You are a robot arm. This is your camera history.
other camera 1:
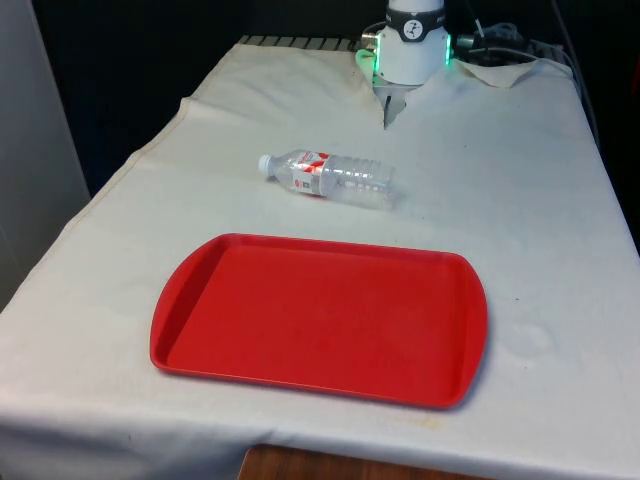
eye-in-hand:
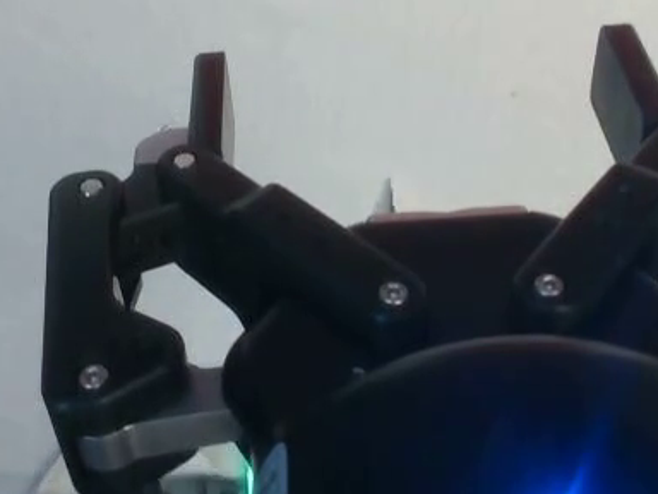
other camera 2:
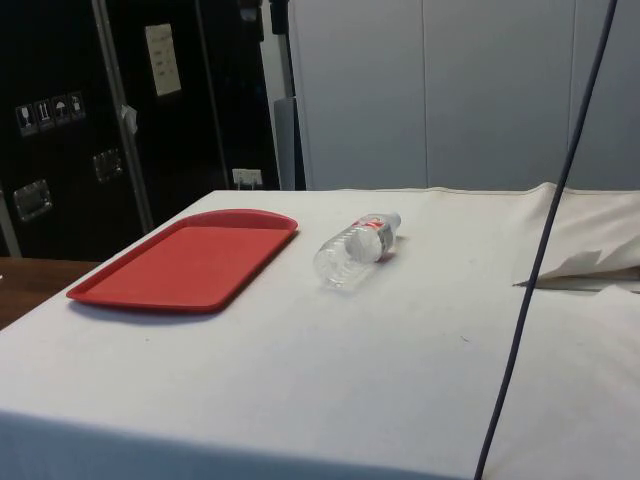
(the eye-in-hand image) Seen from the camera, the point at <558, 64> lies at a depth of 662 millimetres.
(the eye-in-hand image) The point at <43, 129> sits 669 millimetres from the camera.
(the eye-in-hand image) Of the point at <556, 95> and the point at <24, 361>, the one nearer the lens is the point at <556, 95>.
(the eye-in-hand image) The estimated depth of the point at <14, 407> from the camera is 837 millimetres.
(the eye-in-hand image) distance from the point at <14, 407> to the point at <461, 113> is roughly 432 millimetres
